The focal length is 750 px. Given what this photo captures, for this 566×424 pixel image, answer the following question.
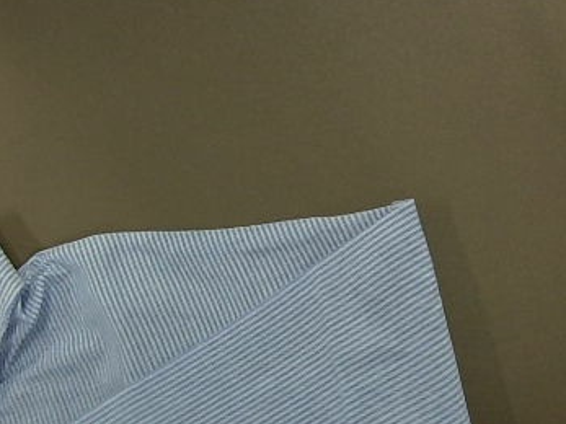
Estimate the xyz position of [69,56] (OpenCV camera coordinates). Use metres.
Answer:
(-0.100, -0.073, 0.357)

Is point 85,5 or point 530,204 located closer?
point 530,204

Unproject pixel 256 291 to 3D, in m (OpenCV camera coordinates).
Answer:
(-0.011, 0.034, 0.326)

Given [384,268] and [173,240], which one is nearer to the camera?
[384,268]

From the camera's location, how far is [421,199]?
0.315 m

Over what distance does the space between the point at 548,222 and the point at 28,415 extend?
251mm

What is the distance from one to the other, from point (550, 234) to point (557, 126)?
0.043 m

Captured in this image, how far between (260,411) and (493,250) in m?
0.120

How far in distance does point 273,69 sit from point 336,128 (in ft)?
0.127

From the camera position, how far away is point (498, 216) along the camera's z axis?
30.8 centimetres

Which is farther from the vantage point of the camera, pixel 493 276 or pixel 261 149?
pixel 261 149

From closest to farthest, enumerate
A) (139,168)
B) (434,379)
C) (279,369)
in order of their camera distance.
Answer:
(434,379)
(279,369)
(139,168)

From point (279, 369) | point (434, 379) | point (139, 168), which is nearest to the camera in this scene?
point (434, 379)

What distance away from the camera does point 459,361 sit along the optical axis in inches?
12.19

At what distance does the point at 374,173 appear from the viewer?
0.320 meters

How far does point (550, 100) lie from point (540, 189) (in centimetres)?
3.6

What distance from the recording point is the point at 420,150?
1.037 ft

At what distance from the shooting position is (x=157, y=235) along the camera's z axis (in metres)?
0.339

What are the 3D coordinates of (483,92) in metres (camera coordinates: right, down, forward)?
(0.081, -0.048, 0.312)

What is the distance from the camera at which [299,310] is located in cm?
32.1

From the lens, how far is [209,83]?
33.9 cm

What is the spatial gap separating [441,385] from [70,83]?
21.6 cm

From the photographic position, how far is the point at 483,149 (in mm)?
311
